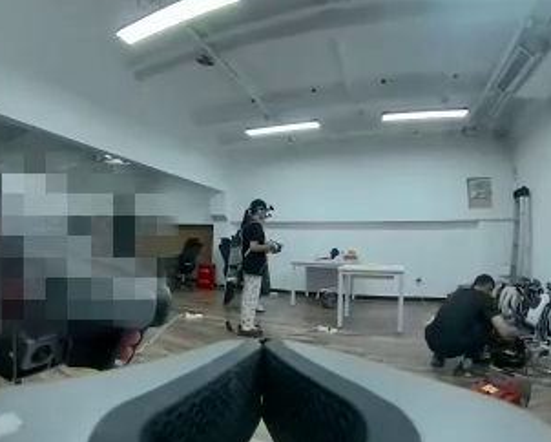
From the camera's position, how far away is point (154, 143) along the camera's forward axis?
3.71 metres

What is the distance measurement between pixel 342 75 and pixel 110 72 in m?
3.05

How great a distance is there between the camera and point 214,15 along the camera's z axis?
251.6 cm

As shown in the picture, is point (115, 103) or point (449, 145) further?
point (449, 145)

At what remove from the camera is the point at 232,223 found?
541.1cm

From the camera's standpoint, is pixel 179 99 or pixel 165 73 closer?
pixel 165 73

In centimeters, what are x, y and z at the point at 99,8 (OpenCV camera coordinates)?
(-188.1, -228.1, 218.6)

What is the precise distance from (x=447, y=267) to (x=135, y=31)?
16.640 ft

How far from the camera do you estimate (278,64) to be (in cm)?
324.4

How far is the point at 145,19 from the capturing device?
170.5 centimetres

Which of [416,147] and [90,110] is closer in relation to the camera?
[90,110]

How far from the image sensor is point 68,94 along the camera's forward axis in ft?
8.14

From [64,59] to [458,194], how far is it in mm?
5757

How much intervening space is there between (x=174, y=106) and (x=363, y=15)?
307.7 cm

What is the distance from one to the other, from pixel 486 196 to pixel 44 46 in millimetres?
6290

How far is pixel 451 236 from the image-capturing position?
4063mm

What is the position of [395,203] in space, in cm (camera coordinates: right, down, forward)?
(197.3, -27.7, 438.1)

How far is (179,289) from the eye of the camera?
475.2 cm

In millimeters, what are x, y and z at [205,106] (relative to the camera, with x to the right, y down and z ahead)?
(-1150, -1877, 4257)

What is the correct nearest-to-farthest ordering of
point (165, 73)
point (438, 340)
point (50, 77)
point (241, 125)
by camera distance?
point (438, 340)
point (50, 77)
point (165, 73)
point (241, 125)

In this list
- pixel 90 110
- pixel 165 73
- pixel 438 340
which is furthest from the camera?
pixel 165 73

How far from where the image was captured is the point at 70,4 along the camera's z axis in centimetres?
204.1

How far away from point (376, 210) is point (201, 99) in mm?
3367
